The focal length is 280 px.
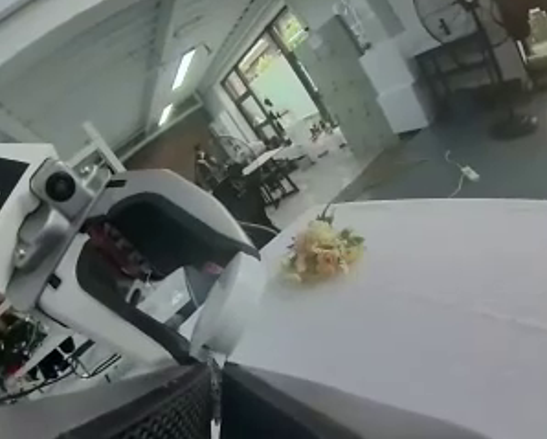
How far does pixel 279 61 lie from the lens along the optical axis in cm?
465.0

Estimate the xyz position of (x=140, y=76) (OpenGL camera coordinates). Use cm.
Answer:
(-188.1, 214.4, -349.0)

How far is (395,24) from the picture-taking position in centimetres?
272.8

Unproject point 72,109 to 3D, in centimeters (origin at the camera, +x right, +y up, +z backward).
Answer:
(-253.3, 147.1, -284.2)

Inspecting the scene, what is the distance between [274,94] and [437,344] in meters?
5.202

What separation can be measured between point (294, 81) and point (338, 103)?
1.535 meters

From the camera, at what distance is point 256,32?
4.355 m

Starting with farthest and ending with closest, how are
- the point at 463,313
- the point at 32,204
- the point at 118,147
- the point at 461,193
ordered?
the point at 118,147
the point at 461,193
the point at 463,313
the point at 32,204

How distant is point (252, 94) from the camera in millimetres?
4977

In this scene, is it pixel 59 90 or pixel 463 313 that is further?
pixel 59 90

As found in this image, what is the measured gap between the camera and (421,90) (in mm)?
2866

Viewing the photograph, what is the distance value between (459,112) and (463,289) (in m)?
3.203

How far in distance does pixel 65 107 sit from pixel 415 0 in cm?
422.1

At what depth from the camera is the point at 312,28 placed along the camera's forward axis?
11.739 feet

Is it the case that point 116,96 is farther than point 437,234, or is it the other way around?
point 116,96

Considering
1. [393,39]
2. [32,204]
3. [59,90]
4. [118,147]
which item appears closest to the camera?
[32,204]

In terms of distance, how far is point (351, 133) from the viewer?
3.931 m

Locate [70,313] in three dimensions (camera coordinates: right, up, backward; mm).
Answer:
(-100, -48, -111)

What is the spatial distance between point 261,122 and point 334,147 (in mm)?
1424

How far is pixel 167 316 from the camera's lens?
1704mm

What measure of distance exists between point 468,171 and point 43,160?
2.393m

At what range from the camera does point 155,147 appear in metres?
4.743
